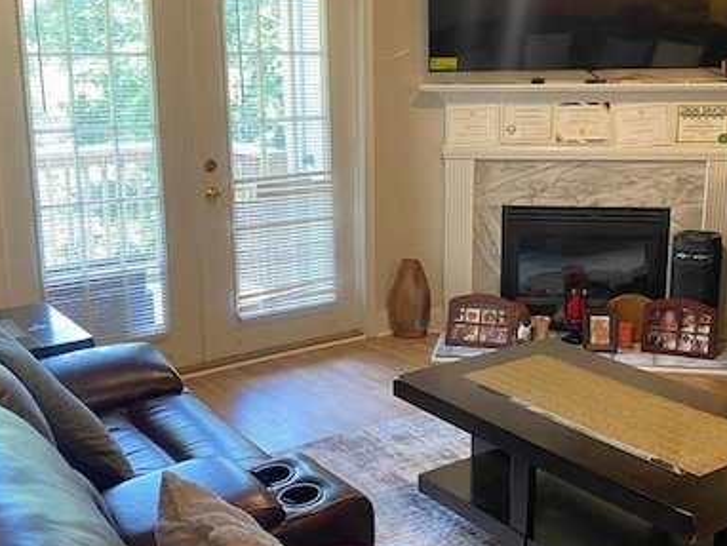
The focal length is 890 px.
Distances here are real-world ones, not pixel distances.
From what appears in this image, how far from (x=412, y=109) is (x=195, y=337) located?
1700mm

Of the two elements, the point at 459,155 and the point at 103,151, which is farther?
the point at 459,155

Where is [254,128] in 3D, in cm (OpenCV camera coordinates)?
(-54, -72, 443)

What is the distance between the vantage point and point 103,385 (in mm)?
2895

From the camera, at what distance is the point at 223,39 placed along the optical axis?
13.9 feet

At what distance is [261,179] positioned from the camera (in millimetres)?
4510

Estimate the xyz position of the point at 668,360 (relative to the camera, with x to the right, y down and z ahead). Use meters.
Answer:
(1.56, 0.45, 4.48)

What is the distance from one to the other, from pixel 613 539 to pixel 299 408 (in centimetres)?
180

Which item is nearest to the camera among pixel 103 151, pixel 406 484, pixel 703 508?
pixel 703 508

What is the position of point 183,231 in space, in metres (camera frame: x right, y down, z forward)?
(-0.86, -0.20, 4.31)

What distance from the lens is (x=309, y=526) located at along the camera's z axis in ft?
6.36

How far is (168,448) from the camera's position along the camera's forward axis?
2613mm

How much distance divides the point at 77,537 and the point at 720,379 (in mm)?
3813

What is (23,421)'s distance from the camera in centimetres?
158

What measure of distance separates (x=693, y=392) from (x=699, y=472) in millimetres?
637

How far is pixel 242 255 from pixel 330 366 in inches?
28.1

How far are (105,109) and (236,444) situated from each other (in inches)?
80.1

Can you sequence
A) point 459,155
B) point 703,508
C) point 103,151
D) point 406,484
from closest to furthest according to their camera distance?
point 703,508 < point 406,484 < point 103,151 < point 459,155

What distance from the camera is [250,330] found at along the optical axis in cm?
464

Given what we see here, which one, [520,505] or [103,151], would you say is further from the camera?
[103,151]

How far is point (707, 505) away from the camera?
2054mm

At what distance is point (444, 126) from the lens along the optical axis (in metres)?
4.91
